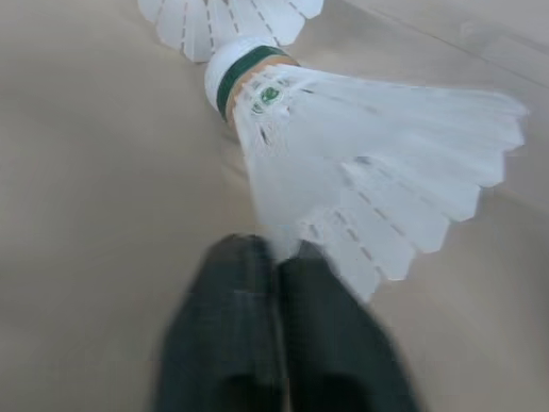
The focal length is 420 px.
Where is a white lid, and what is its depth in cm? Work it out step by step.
Pixel: (232, 52)
Opposite edges: (206, 92), (257, 36)
Size in the image = sqrt((257 - 206)^2 + (92 - 36)^2) = 76 px
Physical size ≈ 2.3 cm
Distance from the camera = focal length * physical size / size in the image = 420 * 2.3 / 76 = 12.7 cm
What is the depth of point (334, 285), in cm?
7.4
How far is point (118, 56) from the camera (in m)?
0.134
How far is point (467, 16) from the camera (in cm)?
17.9
